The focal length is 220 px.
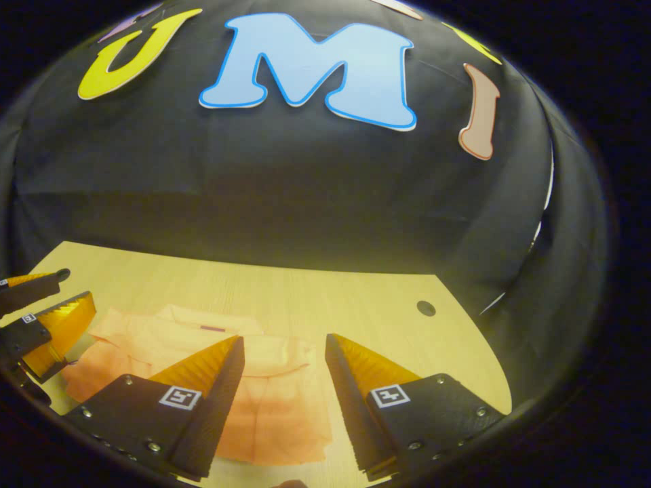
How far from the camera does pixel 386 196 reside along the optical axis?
39.9 cm

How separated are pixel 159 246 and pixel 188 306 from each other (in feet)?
0.610

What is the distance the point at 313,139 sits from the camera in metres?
0.309

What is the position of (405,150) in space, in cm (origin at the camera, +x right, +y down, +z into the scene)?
(15.2, -18.8, 34.2)

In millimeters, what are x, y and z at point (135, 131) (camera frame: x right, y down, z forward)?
(-321, -241, 219)

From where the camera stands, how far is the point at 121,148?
0.226 m

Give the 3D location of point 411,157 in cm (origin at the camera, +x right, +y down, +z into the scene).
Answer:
(16.6, -17.9, 35.3)

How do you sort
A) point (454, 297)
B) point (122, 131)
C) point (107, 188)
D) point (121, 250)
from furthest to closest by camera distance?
point (454, 297) → point (121, 250) → point (107, 188) → point (122, 131)

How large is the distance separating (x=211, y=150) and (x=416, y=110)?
364 millimetres

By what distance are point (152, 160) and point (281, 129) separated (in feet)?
0.769

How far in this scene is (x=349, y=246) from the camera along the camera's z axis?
46.1 cm

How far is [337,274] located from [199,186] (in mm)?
359

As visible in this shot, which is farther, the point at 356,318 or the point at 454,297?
the point at 454,297

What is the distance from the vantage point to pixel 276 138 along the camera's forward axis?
0.976 ft

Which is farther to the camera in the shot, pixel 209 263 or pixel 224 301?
pixel 209 263

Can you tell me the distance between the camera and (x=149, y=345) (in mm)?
199

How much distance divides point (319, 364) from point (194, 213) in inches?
14.36

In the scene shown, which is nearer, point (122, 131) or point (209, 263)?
point (122, 131)

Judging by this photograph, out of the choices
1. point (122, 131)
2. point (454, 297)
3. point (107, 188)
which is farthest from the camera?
point (454, 297)

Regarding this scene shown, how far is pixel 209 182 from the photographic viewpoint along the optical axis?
31.6 centimetres

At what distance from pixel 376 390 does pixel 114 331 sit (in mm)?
366

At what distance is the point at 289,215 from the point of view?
0.387 m

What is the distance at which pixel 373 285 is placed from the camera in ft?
1.621
